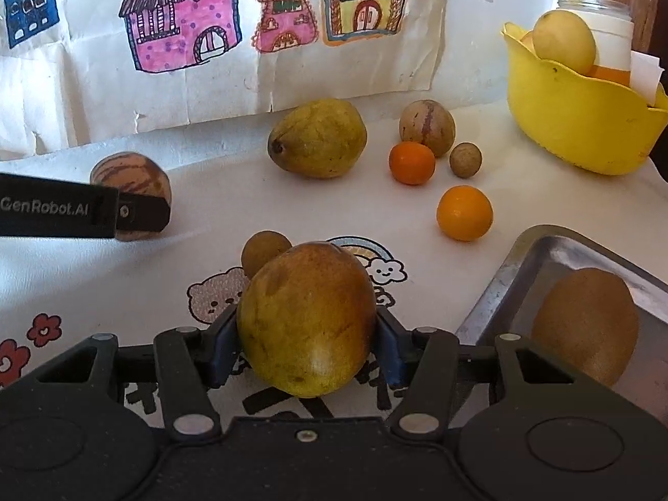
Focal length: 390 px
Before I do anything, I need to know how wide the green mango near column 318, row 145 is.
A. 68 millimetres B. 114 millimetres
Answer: A.
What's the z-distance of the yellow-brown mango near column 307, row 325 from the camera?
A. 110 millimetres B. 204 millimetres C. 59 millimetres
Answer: A.
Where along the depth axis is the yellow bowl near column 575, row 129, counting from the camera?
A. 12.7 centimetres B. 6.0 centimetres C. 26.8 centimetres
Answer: C.
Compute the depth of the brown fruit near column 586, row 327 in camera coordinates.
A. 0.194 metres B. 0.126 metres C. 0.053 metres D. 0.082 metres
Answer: B.
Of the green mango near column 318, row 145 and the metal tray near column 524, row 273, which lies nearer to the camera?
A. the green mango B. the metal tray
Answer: B.
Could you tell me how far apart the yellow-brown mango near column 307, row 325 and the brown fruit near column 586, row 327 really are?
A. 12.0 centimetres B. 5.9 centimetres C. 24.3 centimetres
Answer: A.
